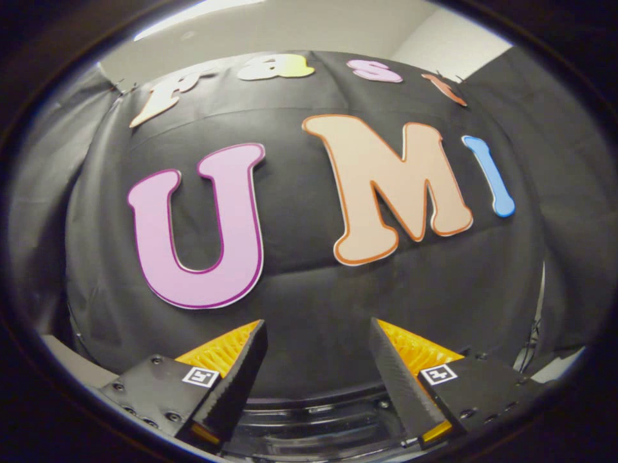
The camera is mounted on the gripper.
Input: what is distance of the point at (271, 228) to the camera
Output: 0.325m
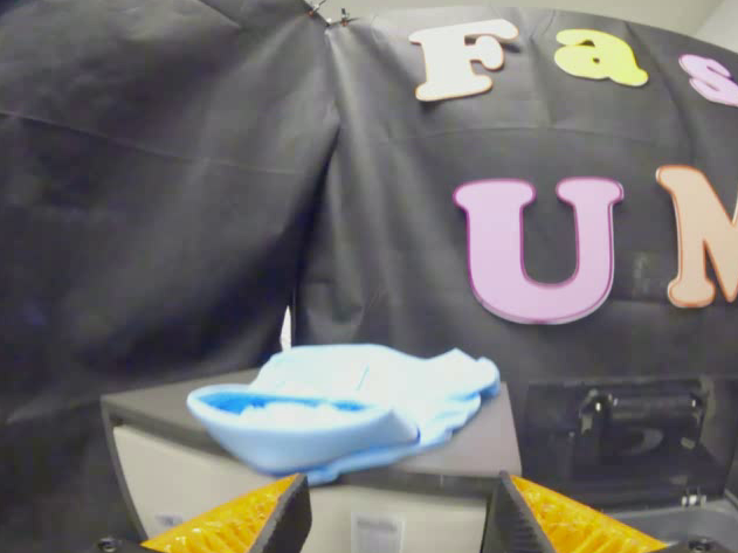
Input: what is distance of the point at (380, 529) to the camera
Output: 0.187m
